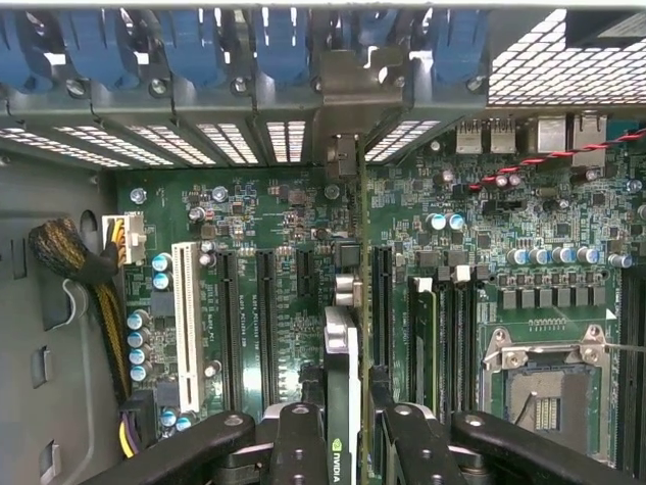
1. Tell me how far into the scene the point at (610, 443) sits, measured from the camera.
Depth: 23.1 cm.
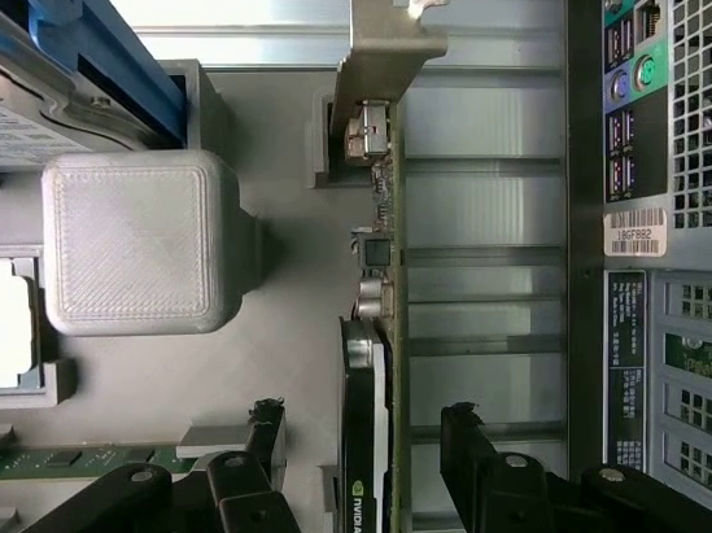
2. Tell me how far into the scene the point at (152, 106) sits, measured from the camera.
Depth: 14.7 cm.
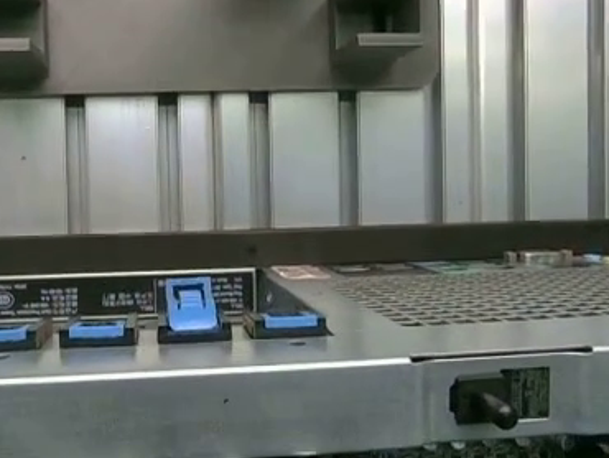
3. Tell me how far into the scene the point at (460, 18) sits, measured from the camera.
Depth: 30.3 cm.
